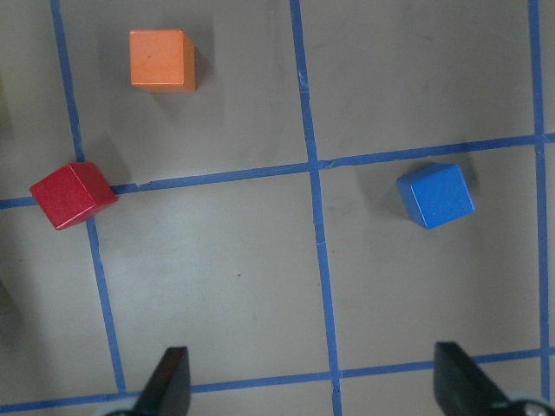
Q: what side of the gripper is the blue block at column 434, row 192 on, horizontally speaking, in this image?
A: right
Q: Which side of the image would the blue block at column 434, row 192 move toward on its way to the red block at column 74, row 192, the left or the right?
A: left
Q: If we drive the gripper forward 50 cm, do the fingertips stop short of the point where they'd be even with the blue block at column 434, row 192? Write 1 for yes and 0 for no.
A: 0
